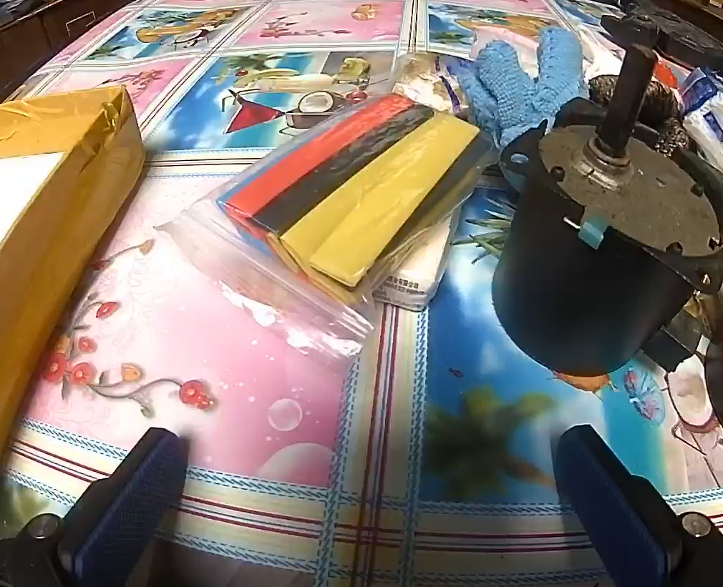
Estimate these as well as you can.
* **depth at the point at 416,189 (cm):** 12.4
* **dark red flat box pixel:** no dark red flat box in view
* **shaft (x, y):** 628,100
